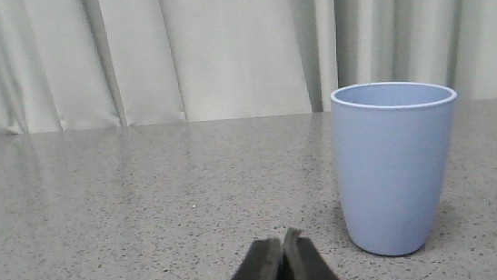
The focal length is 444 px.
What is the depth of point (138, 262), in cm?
30.7
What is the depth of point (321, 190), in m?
0.409
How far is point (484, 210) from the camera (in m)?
0.355
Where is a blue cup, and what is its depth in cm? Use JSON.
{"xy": [391, 166], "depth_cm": 26.6}
